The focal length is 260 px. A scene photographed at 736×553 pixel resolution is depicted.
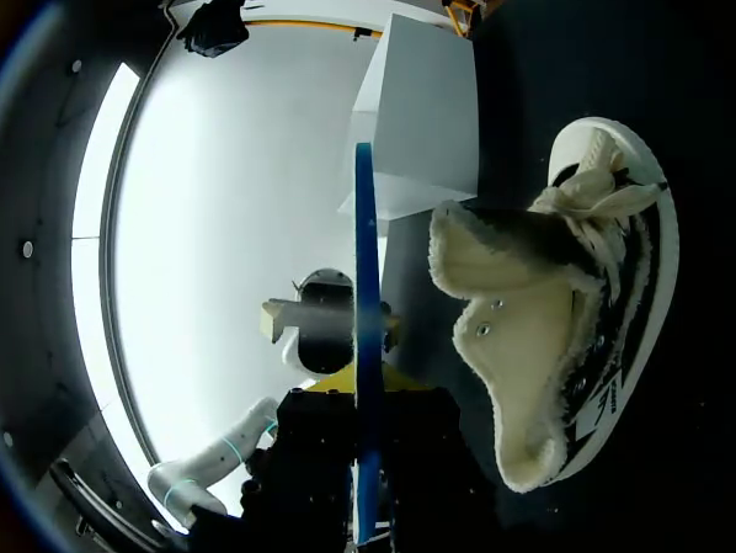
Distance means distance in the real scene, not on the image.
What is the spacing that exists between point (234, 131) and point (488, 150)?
5.141 feet

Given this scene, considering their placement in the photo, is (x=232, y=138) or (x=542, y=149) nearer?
(x=542, y=149)

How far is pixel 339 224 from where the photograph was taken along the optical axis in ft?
4.831

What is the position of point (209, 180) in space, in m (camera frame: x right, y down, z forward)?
(-0.958, -0.576, 1.283)

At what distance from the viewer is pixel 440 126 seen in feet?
0.906

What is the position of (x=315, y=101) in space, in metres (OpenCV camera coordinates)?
(-0.326, -1.075, 1.316)

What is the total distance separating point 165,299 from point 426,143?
1770mm

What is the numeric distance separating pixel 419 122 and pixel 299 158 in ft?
4.232

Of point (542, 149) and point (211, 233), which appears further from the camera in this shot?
point (211, 233)

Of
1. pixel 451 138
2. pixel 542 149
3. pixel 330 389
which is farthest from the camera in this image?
pixel 451 138

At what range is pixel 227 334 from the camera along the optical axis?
1431mm

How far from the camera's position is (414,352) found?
0.450 meters

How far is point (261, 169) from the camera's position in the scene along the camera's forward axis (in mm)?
1336

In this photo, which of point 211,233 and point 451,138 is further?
point 211,233

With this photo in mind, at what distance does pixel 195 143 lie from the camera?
1.217m

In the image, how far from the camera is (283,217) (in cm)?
140.8

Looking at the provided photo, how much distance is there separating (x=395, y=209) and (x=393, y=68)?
27.5 cm

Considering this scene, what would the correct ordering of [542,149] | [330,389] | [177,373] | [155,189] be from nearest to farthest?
[330,389] → [542,149] → [155,189] → [177,373]

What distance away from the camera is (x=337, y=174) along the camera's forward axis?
55.98 inches

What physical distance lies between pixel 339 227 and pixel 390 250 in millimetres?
886

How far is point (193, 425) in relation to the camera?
137.4 centimetres

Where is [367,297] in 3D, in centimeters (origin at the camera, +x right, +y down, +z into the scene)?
(0.0, 0.7, 8.8)

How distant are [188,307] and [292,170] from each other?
1.067m
